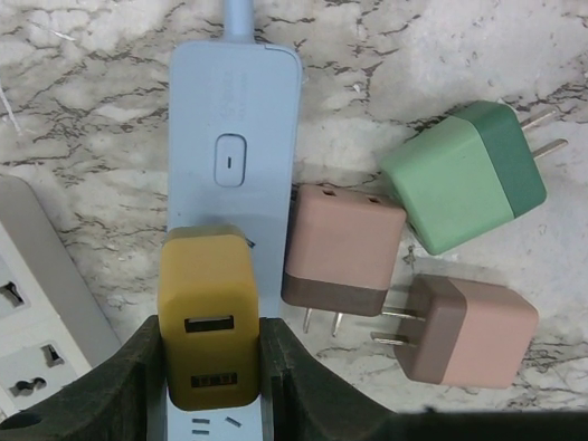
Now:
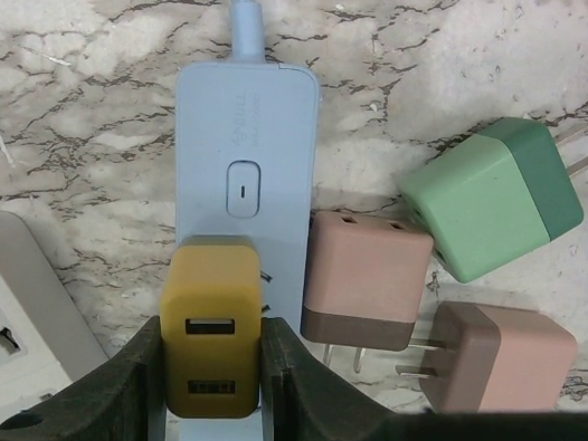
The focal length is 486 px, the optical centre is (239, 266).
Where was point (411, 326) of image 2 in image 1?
[384, 294]
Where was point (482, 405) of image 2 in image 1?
[447, 372]
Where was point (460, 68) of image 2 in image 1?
[438, 53]
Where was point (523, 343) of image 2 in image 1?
[488, 314]
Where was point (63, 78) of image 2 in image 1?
[67, 53]
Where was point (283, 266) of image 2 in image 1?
[265, 235]
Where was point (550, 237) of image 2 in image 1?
[514, 215]
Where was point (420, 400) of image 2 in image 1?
[395, 367]
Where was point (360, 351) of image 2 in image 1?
[337, 316]
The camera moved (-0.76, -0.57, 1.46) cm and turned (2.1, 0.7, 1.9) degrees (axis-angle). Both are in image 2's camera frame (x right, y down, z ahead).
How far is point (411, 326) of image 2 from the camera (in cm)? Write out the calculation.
In image 1: (384, 294)
Lens distortion: small
Without the rotation = (384, 294) rotated by (-2.1, -0.7, -1.9) degrees = (379, 307)
Shift in x = 379 − 411 = -32 px
Pixels from centre = 379 − 239 = 140 px
Depth = (focal length × move right − pixels from centre × move ahead) / shift = (486 × (-0.76) − 140 × 1.46) / (-32) = (-369.36 − 204.4) / (-32) = -573.76 / (-32) = 17.9 cm
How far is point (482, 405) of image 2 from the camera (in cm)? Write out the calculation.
In image 1: (447, 372)
Lens distortion: small
Without the rotation = (447, 372) rotated by (-2.1, -0.7, -1.9) degrees = (445, 383)
Shift in x = 445 − 482 = -37 px
Pixels from centre = 445 − 239 = 206 px
Depth = (focal length × move right − pixels from centre × move ahead) / shift = (486 × (-0.76) − 206 × 1.46) / (-37) = (-369.36 − 300.76) / (-37) = -670.12 / (-37) = 18.1 cm
